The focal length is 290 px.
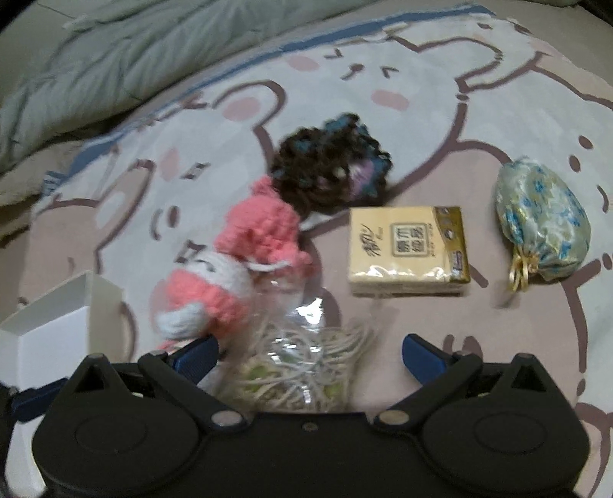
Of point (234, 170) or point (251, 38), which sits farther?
point (251, 38)

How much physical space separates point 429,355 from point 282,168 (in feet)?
0.509

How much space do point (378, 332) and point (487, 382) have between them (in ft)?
0.314

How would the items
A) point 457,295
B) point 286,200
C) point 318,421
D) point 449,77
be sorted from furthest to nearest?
point 449,77
point 286,200
point 457,295
point 318,421

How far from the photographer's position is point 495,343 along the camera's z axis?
146 mm

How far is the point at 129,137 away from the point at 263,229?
344mm

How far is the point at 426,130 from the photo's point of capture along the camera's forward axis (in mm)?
224

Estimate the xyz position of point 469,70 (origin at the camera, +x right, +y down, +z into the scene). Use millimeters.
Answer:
(181, -226, 235)

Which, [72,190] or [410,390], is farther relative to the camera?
[72,190]

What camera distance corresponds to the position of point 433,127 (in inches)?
8.77

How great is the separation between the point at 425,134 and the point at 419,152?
24mm

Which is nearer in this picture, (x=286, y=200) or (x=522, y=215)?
(x=522, y=215)

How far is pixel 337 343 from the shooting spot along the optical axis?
0.482 ft

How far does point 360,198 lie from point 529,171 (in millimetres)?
128

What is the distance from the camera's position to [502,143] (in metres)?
0.193

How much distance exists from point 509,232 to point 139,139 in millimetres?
444

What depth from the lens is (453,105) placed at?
22.5cm

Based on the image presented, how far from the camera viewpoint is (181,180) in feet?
0.899

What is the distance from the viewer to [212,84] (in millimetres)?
327

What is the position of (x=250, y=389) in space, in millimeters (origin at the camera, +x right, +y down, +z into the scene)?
(-33, 65, 140)

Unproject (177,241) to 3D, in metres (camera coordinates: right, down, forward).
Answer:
(-0.125, -0.023, 0.243)

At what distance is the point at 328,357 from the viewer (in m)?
0.140

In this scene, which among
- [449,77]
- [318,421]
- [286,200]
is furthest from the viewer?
[449,77]
